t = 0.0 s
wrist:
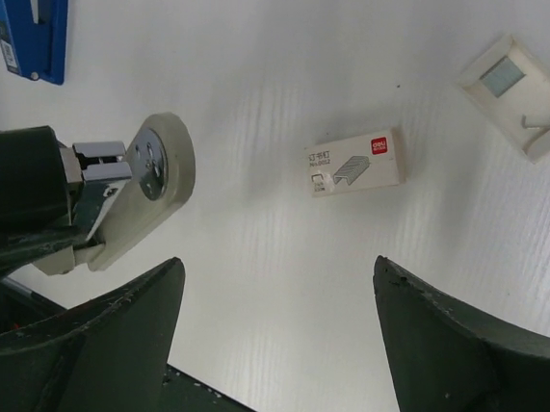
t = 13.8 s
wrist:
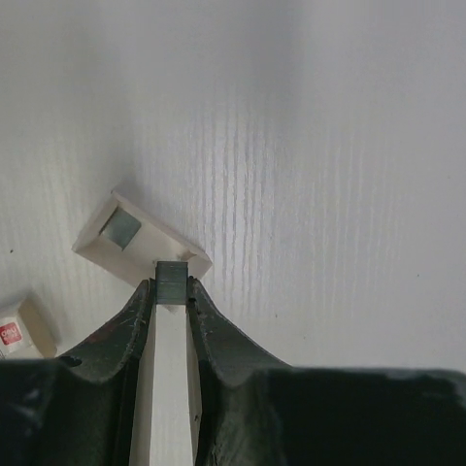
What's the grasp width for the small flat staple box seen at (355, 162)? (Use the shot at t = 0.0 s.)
~1.1 inches

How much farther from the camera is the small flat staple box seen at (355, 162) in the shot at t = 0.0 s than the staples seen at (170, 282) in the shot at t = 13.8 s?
2.4 inches

